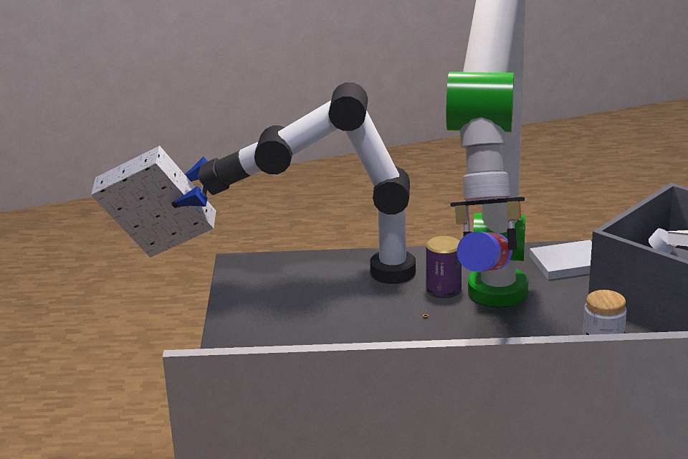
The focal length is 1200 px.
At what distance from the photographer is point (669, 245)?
2.420 meters

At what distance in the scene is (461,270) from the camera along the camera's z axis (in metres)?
2.494

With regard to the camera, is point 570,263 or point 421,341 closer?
point 421,341

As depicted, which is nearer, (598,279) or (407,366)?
(407,366)

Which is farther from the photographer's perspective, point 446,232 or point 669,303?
point 446,232

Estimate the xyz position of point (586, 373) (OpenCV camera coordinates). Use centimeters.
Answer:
(39.8, 23.6, 196.9)

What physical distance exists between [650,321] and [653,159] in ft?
8.673

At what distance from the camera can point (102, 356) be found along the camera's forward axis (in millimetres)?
3684

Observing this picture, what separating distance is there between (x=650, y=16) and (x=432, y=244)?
10.288ft

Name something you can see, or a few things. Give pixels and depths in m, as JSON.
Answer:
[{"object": "can", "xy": [443, 267], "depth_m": 2.460}, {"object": "box", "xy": [563, 259], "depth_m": 2.583}]

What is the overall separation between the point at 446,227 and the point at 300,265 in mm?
1805

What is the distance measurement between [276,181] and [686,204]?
247.7 centimetres

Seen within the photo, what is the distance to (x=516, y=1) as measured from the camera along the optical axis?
2.034 metres

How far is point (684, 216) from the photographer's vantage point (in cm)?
255.4

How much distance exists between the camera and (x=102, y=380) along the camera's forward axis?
356.4 centimetres

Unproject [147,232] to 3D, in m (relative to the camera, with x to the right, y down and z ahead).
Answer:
(-0.424, 0.005, 2.584)

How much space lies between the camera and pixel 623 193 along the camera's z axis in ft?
15.058

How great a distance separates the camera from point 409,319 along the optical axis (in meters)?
2.423
